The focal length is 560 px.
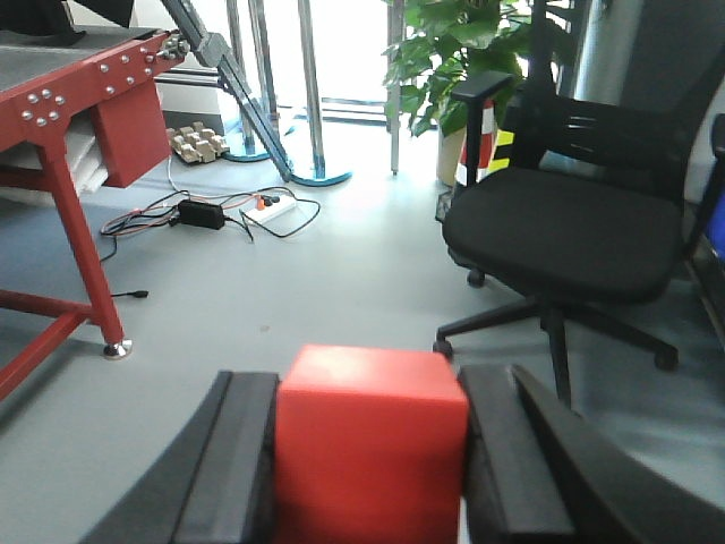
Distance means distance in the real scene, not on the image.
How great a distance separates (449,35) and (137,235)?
4.396 feet

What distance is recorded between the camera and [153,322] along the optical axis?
1.678 m

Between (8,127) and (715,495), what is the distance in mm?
1642

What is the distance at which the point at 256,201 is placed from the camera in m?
2.295

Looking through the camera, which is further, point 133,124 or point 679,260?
point 133,124

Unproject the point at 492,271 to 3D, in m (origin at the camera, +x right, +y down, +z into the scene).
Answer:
(0.280, 0.043, 1.227)

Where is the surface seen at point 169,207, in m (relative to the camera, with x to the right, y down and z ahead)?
(-0.791, -0.177, 2.265)

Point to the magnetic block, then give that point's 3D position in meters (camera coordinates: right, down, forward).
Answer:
[372, 442], at (0.001, 0.030, 0.088)

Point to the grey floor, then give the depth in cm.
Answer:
[340, 283], 182.6 cm

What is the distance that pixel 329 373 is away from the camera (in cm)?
9.1

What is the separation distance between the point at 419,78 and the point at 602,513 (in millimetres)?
2404

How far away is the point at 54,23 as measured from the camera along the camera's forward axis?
1417 mm

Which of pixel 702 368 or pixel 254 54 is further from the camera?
pixel 254 54

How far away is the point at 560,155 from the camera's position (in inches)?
61.31

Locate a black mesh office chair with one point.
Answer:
(565, 226)

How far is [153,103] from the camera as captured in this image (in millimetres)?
1583

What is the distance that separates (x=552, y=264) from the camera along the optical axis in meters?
1.150

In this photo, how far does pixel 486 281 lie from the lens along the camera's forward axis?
1.826m

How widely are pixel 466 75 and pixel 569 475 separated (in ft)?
6.547

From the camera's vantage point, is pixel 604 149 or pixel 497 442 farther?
pixel 604 149
